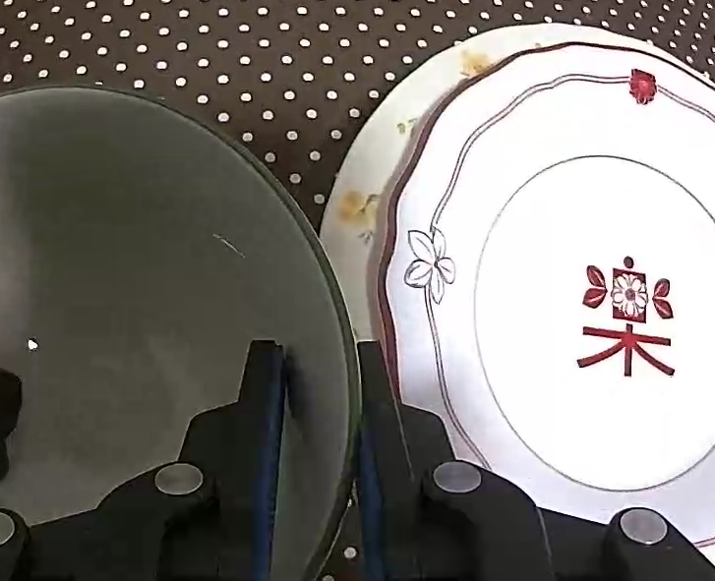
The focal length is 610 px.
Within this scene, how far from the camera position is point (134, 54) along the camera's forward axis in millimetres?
205

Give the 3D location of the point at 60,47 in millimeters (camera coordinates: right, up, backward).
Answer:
(-115, 92, -201)

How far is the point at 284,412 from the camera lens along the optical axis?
10.6 cm

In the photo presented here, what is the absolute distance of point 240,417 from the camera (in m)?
0.10

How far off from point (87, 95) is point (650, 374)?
17.8 centimetres

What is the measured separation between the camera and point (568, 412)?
0.556 ft

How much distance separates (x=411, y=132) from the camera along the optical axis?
0.17m

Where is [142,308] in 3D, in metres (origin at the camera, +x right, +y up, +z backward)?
(-0.052, -0.005, -0.140)

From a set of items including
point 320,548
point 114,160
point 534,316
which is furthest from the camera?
point 534,316

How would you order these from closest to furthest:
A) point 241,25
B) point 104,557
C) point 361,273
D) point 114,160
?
1. point 104,557
2. point 114,160
3. point 361,273
4. point 241,25

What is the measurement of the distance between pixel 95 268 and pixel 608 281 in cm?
15.0

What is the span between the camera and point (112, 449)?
14.1 centimetres

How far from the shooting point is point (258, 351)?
0.370 ft

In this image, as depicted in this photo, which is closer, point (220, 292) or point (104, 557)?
point (104, 557)

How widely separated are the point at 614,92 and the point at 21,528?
0.640ft

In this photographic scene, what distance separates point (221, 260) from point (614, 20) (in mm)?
228

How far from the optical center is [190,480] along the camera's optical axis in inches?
3.10

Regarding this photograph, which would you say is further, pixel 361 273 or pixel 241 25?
pixel 241 25

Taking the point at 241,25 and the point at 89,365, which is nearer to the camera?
the point at 89,365

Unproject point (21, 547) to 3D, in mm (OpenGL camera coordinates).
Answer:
(-41, -34, -63)

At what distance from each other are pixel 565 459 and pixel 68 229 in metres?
0.15

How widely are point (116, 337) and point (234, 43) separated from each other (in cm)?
12.8

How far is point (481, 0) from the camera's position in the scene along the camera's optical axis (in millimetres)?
238
